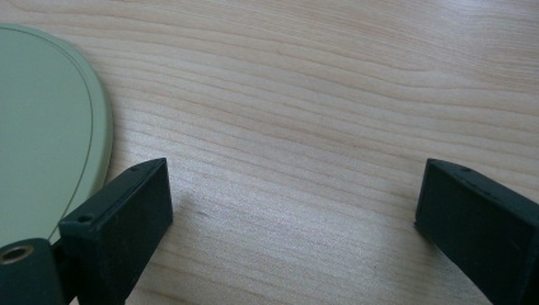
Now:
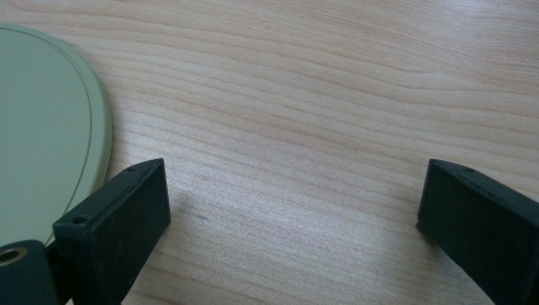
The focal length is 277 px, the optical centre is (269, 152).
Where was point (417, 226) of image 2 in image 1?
[415, 223]
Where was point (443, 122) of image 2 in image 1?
[440, 120]
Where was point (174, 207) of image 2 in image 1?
[176, 204]
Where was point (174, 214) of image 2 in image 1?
[176, 211]
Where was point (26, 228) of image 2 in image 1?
[28, 224]
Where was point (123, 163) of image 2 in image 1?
[125, 160]
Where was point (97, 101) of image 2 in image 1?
[98, 99]
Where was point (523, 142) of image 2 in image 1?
[520, 140]
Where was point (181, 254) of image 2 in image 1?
[181, 250]
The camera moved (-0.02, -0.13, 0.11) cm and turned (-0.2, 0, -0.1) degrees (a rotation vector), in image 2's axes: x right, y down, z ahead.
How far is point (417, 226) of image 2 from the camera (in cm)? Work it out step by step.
Match in image 1: (415, 223)
Lens distortion: small
Without the rotation = (415, 223) rotated by (0.2, 0, 0.1) degrees = (415, 222)
Disparity in y = 222 − 226 = -4 px, too small to triangulate
Depth ≈ 9.5 cm
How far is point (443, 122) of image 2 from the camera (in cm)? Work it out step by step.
Match in image 1: (440, 120)
Lens distortion: small
Without the rotation = (440, 120) rotated by (0.2, 0, 0.1) degrees = (440, 119)
Disparity in x = 440 − 443 = -3 px, too small to triangulate
Depth ≈ 11.4 cm
